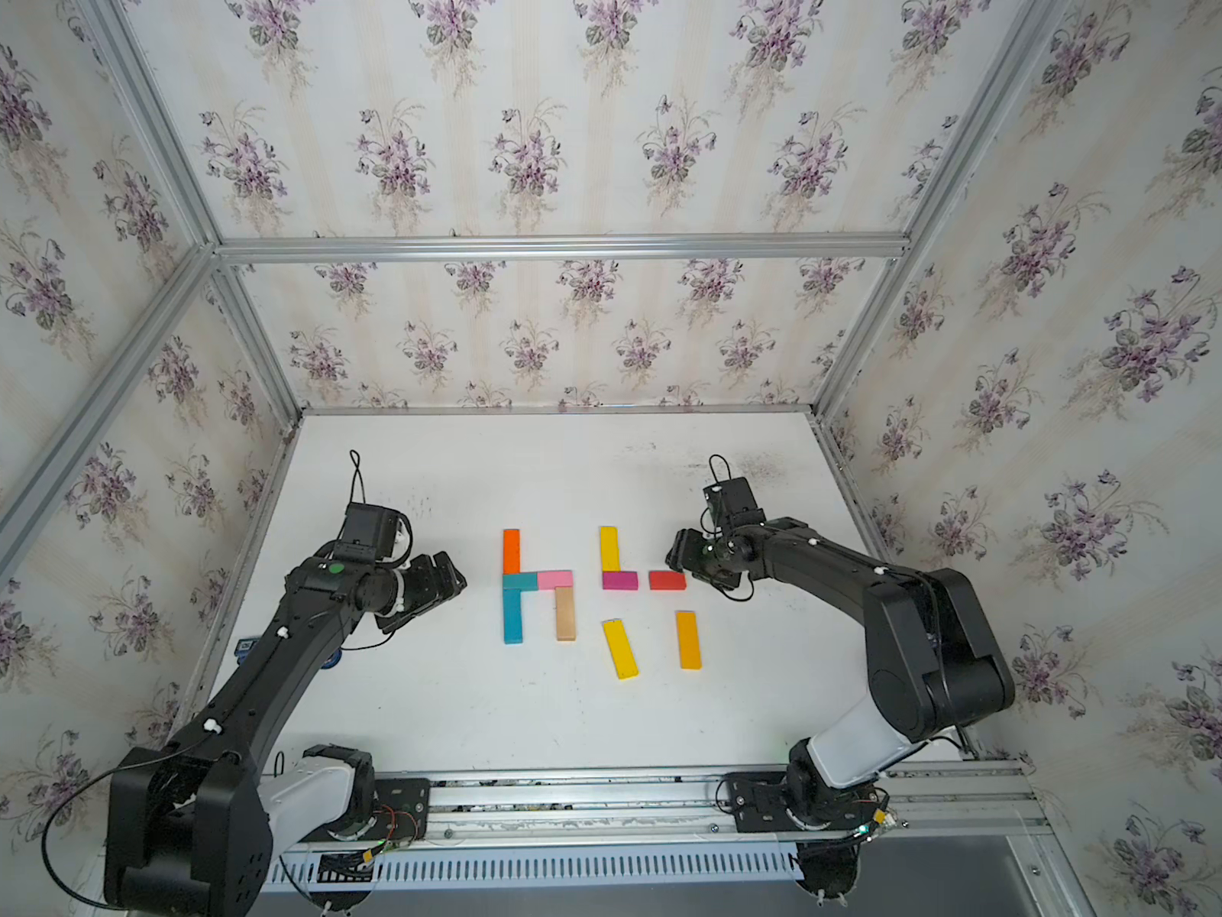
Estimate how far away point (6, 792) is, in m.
0.603
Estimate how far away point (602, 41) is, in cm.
77.4
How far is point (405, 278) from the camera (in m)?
1.033
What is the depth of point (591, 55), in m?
0.785
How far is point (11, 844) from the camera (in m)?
0.608
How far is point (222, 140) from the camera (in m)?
0.842
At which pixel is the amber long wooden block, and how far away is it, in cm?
(690, 647), 90.4 cm
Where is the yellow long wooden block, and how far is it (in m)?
(625, 666), 0.875 m
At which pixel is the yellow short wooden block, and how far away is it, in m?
(610, 540), 1.008 m
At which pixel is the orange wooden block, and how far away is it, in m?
(512, 537), 1.009 m
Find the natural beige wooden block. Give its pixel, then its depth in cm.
(565, 598), 93.9 cm
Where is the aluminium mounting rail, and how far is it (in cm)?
(686, 808), 76.3 cm
